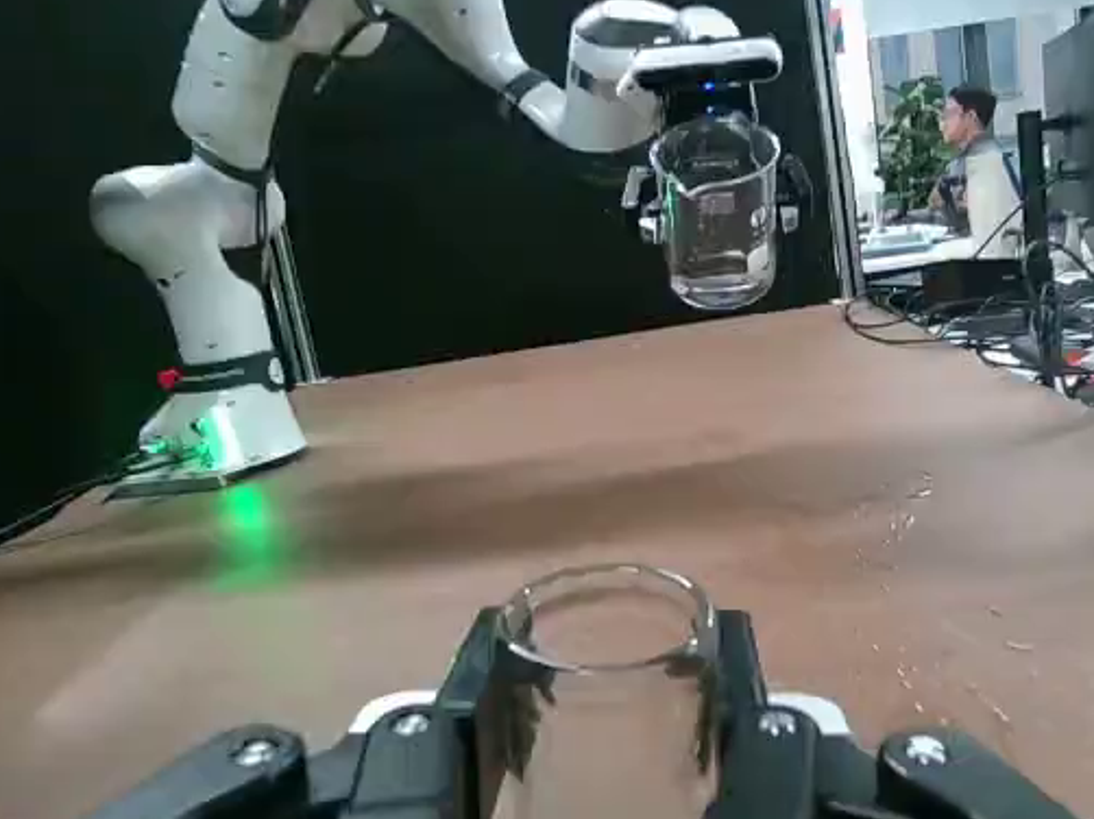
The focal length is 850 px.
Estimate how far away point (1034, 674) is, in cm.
43.4
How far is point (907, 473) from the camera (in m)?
0.75
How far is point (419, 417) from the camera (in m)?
1.29
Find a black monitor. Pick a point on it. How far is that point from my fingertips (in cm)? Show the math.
Where the fingertips would meet: pixel (619, 647), depth ≈ 15.6 cm
Black monitor: pixel (1086, 59), depth ≈ 134.9 cm
Forward = object depth − fingertip depth = 134.9 − 15.6 = 119.3 cm
Right of the fingertips ≈ 68.6 cm
Down from the fingertips ≈ -52.5 cm
Straight-line distance = √(forward² + right² + down²) = √(119.3² + 68.6² + (-52.5)²) = 147.3 cm
